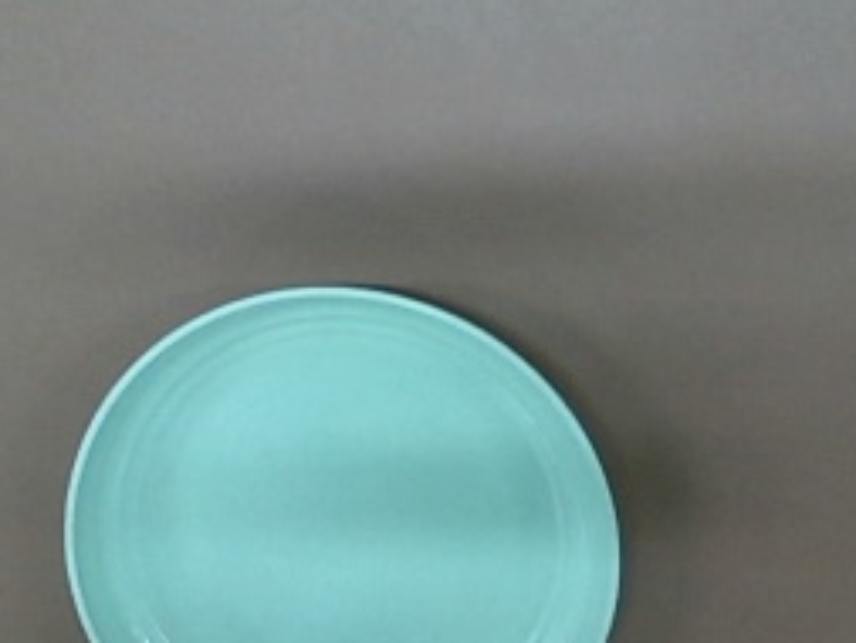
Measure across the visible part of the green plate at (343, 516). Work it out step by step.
True size ≈ 19.8 cm
Edge pixels: (69, 546), (617, 546)
Apparent size = 617 − 69 = 548 px
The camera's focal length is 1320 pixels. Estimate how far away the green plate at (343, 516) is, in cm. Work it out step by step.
Depth = focal length × true size / apparent size = 1320 × 19.8 / 548 = 47.7 cm
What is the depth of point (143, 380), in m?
0.460
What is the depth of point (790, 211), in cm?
44.8
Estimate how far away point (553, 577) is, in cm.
47.8
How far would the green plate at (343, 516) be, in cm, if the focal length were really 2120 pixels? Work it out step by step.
Depth = focal length × true size / apparent size = 2120 × 19.8 / 548 = 76.6 cm
